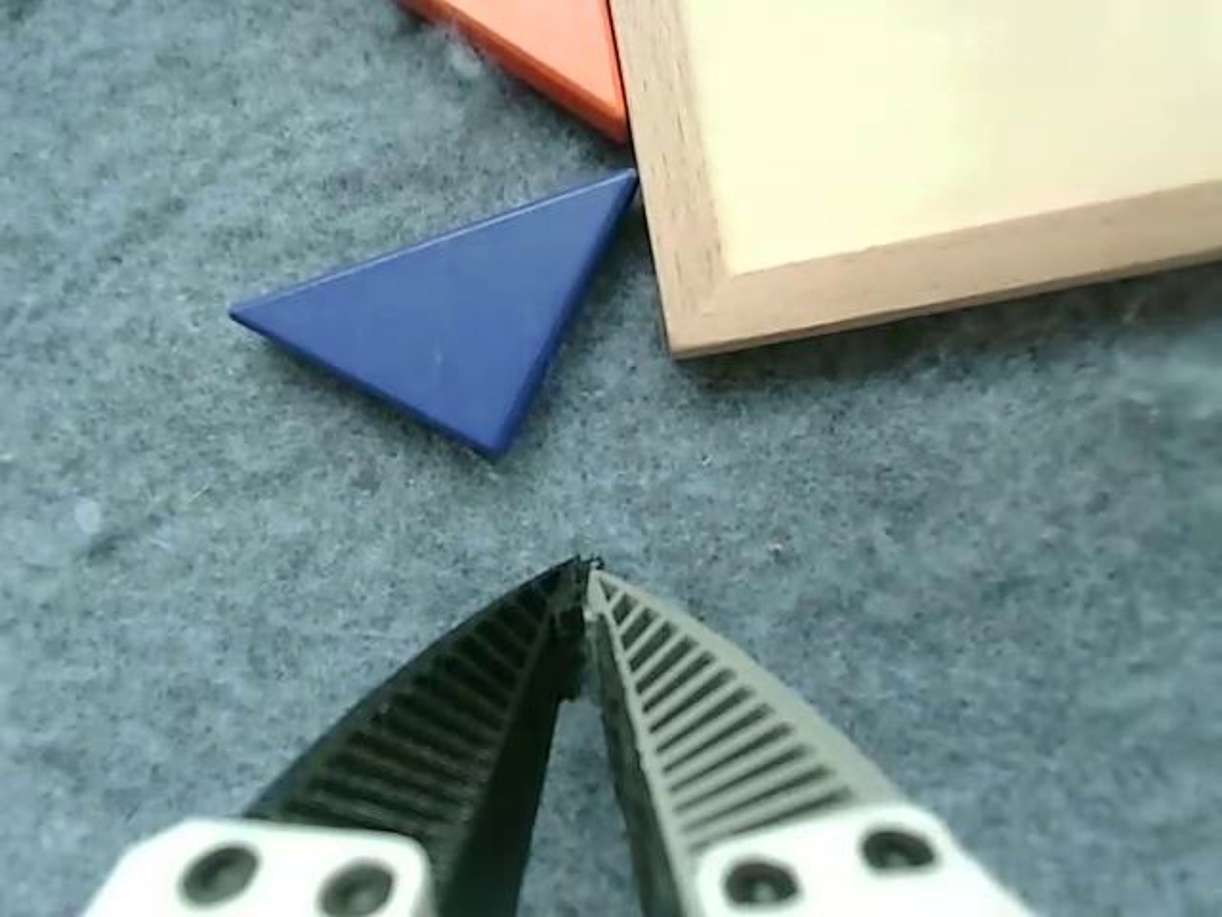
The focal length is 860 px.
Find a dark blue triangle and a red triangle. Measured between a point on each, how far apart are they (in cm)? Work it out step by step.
Dark blue triangle: pixel (447, 325), depth ≈ 12.8 cm
Red triangle: pixel (554, 42), depth ≈ 12.9 cm
Offset across the image ≈ 4.5 cm
Depth offset = 12.9 - 12.8 = 0.1 cm
Total distance = √(offset across the image² + depth offset²) = √(4.5² + 0.1²) = 4.5 cm
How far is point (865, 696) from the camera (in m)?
0.129
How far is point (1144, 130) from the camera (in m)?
0.127
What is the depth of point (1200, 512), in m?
0.126
